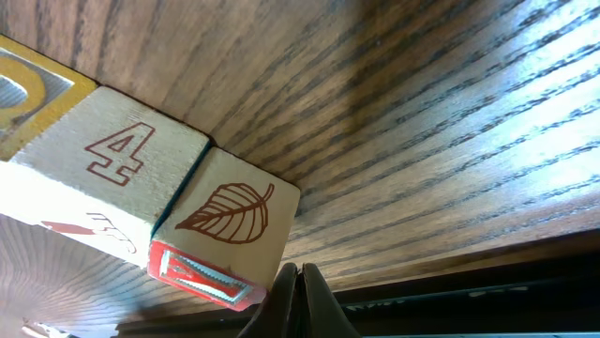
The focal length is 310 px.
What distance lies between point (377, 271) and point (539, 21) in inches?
3.68

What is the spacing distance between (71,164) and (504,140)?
91 millimetres

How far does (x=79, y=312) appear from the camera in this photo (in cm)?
38.6

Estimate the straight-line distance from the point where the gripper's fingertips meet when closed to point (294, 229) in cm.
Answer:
1.8

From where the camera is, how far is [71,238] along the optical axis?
0.176 metres

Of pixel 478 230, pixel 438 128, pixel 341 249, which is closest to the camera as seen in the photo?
pixel 438 128

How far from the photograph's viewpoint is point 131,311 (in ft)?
0.945

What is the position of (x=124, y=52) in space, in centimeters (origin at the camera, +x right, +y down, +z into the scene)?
(-4.0, -2.6, 6.9)

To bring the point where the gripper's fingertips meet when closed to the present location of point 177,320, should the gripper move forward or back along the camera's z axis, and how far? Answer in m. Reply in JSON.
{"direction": "forward", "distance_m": 0.151}

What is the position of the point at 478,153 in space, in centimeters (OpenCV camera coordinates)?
(4.0, -0.3, 6.6)

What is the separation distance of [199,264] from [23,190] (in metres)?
0.041

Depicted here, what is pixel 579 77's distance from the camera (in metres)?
0.051

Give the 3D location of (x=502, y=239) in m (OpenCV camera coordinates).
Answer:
(0.058, 0.020, 0.085)

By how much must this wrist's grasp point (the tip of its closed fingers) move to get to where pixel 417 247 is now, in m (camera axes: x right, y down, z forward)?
(0.039, -0.009, 0.003)

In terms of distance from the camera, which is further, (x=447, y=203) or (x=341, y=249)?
(x=341, y=249)

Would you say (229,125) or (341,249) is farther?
(341,249)

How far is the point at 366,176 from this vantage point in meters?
0.080

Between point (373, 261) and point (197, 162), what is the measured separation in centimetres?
7.2

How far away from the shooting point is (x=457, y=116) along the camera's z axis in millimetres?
61

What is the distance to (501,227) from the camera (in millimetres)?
82

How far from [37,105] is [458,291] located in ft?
0.439

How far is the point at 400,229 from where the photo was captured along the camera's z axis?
93 millimetres

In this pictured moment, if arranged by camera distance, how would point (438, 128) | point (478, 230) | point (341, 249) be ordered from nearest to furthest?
point (438, 128), point (478, 230), point (341, 249)

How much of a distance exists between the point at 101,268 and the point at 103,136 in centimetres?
17.6

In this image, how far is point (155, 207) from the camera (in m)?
0.068

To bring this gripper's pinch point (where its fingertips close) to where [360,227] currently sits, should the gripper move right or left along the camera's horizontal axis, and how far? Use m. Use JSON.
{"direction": "right", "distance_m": 0.020}

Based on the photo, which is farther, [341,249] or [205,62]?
[341,249]
